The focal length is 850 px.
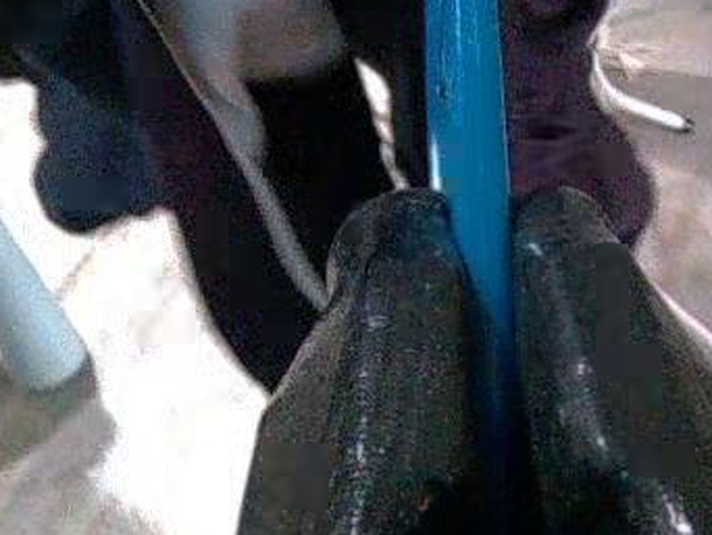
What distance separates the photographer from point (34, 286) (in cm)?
98.7

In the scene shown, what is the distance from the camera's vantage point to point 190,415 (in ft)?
3.400

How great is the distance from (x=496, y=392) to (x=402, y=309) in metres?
0.011

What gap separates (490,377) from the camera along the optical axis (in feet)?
0.241

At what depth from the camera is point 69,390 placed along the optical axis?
1067mm

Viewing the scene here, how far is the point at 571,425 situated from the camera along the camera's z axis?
60 mm

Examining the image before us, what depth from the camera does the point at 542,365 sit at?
0.066 metres

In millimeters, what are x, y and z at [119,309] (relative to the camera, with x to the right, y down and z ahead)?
(-304, 52, 1156)

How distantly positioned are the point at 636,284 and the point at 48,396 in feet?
3.515

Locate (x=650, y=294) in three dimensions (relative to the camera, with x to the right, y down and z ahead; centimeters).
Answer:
(2.5, 0.2, 7.0)

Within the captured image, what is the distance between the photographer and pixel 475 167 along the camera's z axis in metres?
0.086

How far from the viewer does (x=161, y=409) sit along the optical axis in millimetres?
1045

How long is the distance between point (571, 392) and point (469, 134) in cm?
3.6

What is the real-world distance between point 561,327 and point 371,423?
0.017 meters

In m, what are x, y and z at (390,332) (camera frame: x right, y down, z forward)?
(0.003, 0.005, 0.068)

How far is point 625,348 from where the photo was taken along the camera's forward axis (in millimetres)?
63
